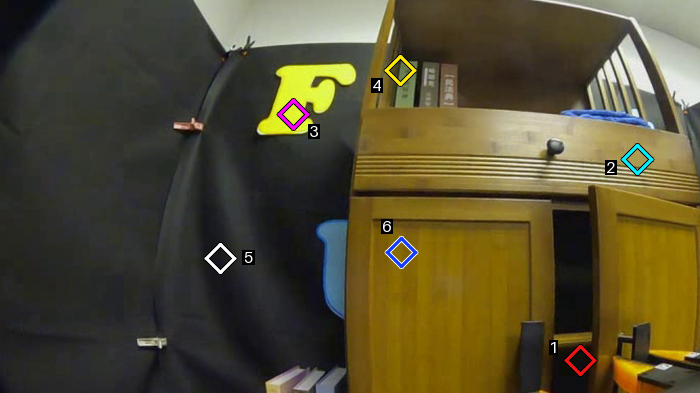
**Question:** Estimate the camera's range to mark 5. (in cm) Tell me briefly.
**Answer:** That's 92.1 centimetres.

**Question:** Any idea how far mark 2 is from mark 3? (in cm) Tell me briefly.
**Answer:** They're about 96.0 centimetres apart.

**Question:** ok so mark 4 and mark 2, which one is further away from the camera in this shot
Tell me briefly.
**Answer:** Farther: mark 4

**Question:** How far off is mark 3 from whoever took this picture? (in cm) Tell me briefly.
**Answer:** 106.7 centimetres from the camera.

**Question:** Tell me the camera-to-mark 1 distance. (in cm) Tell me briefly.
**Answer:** I'd say 31.7 centimetres.

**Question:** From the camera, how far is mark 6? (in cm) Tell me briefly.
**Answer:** I'd estimate 43.3 centimetres.

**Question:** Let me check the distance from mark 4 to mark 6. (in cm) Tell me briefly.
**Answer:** About 58.4 centimetres, straight-line.

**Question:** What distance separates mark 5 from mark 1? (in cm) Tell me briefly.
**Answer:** The distance is about 91.6 centimetres.

